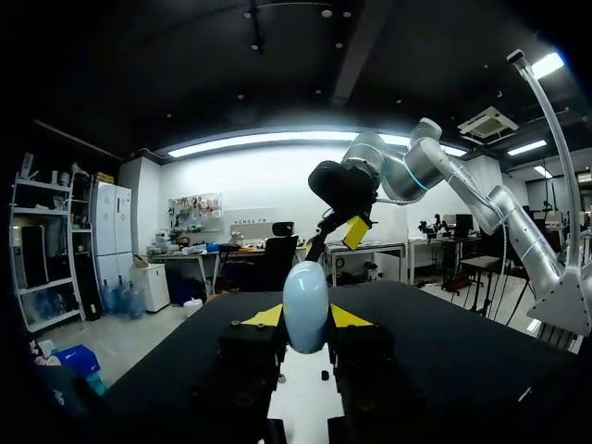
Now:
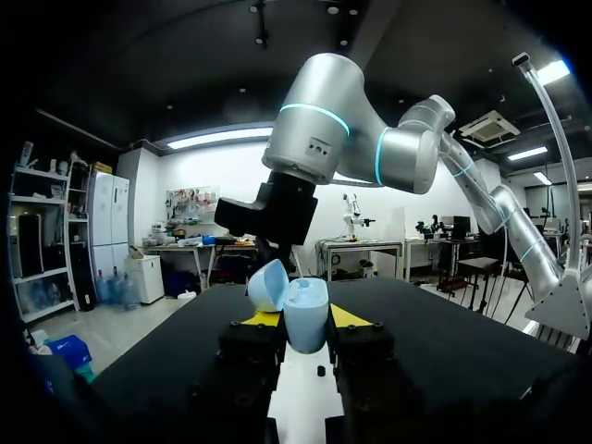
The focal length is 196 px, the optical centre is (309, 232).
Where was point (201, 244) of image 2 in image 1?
[205, 251]
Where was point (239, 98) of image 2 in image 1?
[238, 105]
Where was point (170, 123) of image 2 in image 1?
[170, 131]
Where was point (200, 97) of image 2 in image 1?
[199, 105]
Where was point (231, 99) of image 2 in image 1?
[230, 106]
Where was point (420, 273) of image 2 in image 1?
[424, 273]
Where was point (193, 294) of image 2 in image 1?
[199, 302]
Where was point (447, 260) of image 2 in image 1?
[450, 259]
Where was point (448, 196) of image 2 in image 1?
[448, 196]
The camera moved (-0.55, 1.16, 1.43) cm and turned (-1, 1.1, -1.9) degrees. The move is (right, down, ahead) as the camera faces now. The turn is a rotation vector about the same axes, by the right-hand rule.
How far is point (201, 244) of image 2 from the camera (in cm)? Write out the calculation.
Same point in image 1: (205, 251)
Lens distortion: too large to triangulate
Depth by eye ≈ 246.8 cm
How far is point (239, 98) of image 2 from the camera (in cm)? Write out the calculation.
Same point in image 1: (238, 105)
Lens distortion: too large to triangulate
Depth by eye ≈ 246.5 cm
